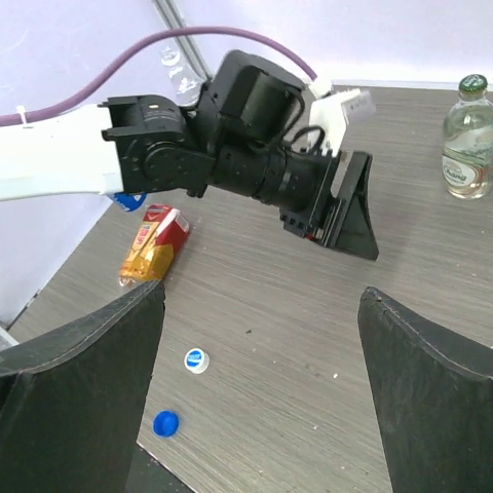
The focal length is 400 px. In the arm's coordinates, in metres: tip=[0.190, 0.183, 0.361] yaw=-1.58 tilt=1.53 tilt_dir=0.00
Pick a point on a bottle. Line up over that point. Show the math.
Bottle: pixel (471, 125)
Where the gripper would land: (389, 456)
Error right in the image: about 0.164 m
Error up in the image: about 0.306 m
Image right, in the arm's axes = (cos(yaw), sin(yaw)) = (cos(-1.58), sin(-1.58)) = (-0.009, -1.000)
Image up, in the arm's axes = (-sin(yaw), cos(yaw)) = (1.000, -0.009)
Move = error right * image right + error up * image up = 0.164 * (-0.009, -1.000) + 0.306 * (1.000, -0.009) = (0.305, -0.167) m
New position = tip + move = (0.190, 0.183) + (0.305, -0.167) = (0.495, 0.016) m
Distance to move = sqrt(0.305^2 + (-0.167)^2) = 0.348 m
Lined up before moving (within 0.02 m)? 0.348 >= 0.02, so no
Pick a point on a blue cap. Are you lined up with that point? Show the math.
Blue cap: pixel (165, 423)
Where the gripper would land: (389, 456)
Error right in the image: about -0.266 m
Error up in the image: about 0.052 m
Image right, in the arm's axes = (cos(yaw), sin(yaw)) = (cos(-1.58), sin(-1.58)) = (-0.009, -1.000)
Image up, in the arm's axes = (-sin(yaw), cos(yaw)) = (1.000, -0.009)
Move = error right * image right + error up * image up = -0.266 * (-0.009, -1.000) + 0.052 * (1.000, -0.009) = (0.054, 0.266) m
New position = tip + move = (0.190, 0.183) + (0.054, 0.266) = (0.244, 0.449) m
Distance to move = sqrt(0.054^2 + 0.266^2) = 0.271 m
Lined up (within 0.02 m)? 0.271 >= 0.02, so no
